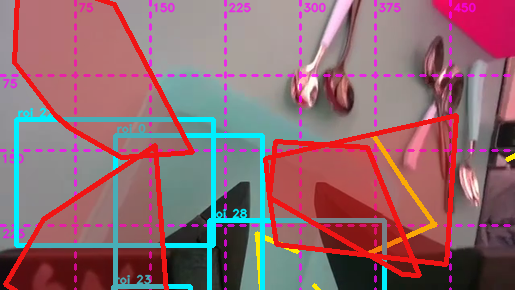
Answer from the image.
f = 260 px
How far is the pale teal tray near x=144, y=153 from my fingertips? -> 12.1 cm in a straight line.
